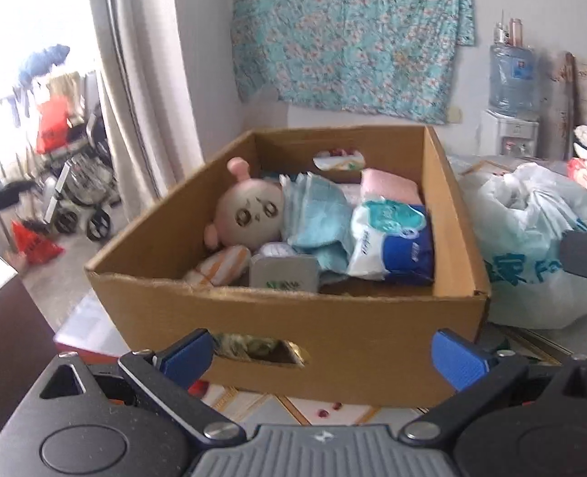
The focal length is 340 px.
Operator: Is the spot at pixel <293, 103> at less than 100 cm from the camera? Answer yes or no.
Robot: No
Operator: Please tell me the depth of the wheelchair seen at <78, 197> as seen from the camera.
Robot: 175.6 cm
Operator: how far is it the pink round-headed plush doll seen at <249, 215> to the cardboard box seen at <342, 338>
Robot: 19.9 cm
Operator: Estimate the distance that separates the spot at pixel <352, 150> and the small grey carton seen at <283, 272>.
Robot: 26.7 cm
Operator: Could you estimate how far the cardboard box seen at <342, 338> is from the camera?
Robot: 17.7 cm
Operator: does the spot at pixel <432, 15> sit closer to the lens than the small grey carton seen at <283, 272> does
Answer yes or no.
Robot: No
